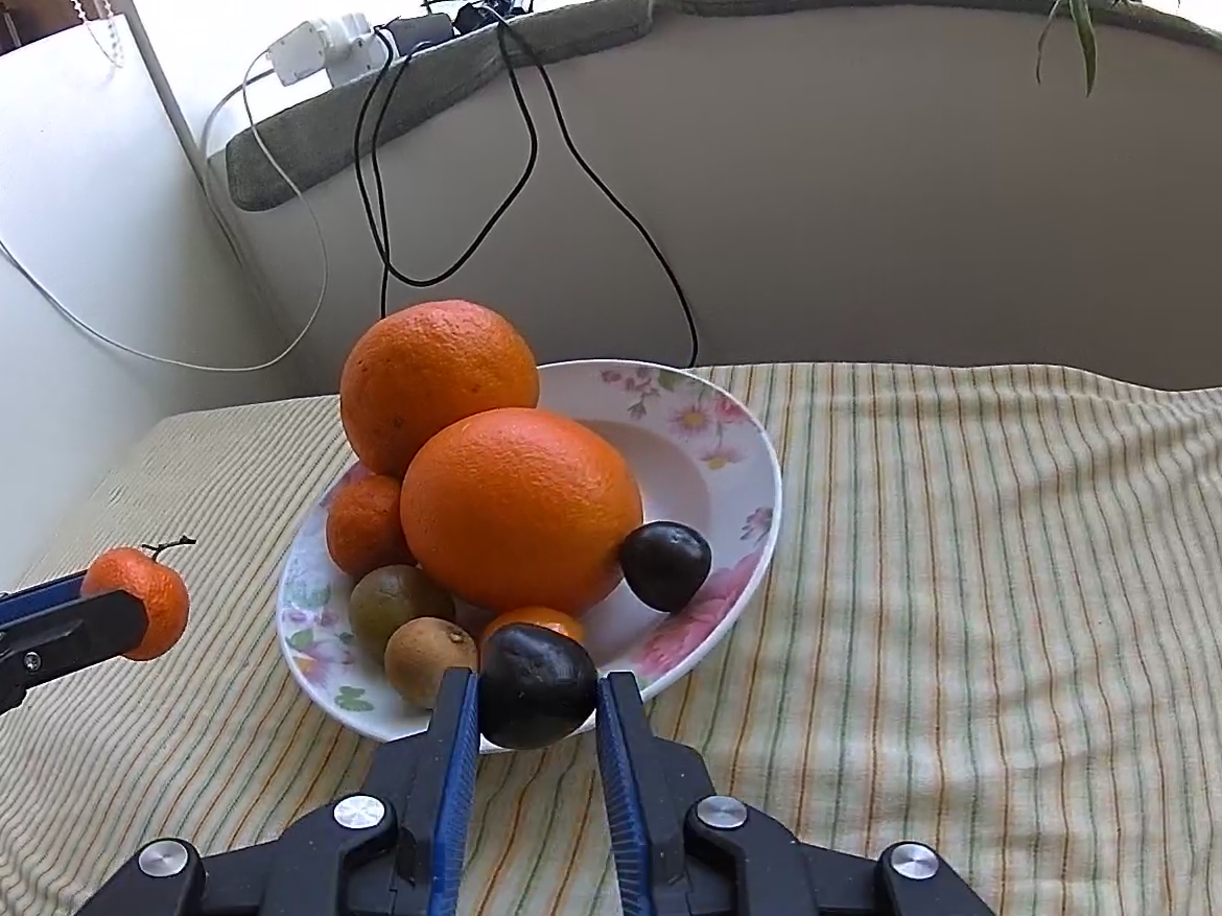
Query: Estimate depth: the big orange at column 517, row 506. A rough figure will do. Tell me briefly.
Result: The camera is separated from the big orange at column 517, row 506 by 7in.
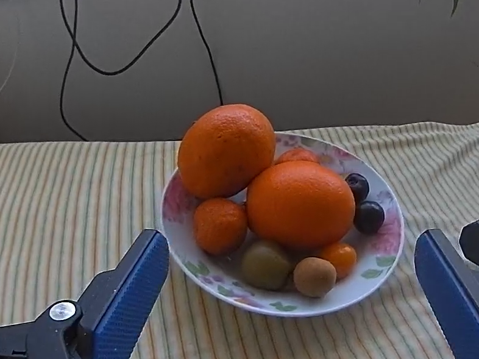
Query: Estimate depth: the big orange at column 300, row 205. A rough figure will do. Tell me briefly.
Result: The camera is separated from the big orange at column 300, row 205 by 9in.
